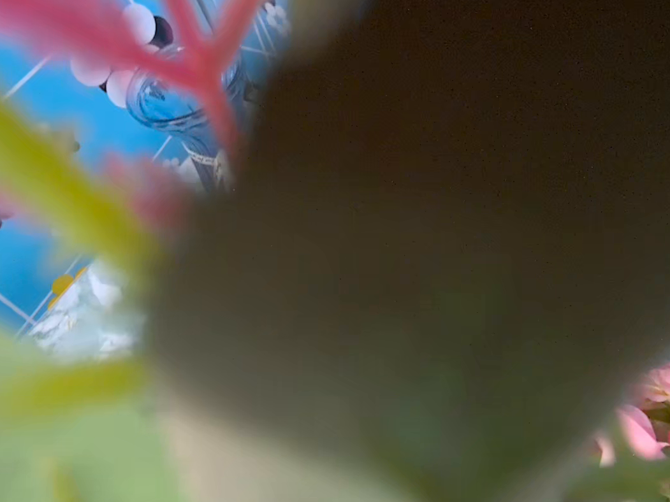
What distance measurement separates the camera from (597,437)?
6.0cm

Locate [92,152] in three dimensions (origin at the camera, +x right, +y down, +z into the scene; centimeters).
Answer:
(-32.6, -12.6, 59.7)

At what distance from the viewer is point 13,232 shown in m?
0.567

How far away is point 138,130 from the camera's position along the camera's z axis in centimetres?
64.2

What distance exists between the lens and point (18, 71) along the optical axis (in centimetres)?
50.8

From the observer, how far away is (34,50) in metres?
0.514

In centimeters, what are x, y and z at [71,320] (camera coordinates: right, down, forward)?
(-31.5, 7.7, 53.8)

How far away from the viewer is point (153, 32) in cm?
60.7

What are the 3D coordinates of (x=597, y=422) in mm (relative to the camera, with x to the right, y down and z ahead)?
(38, 23, 59)

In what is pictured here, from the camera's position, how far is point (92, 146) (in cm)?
59.4

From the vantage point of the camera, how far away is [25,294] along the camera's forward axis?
0.597 meters

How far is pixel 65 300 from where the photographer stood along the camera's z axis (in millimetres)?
572
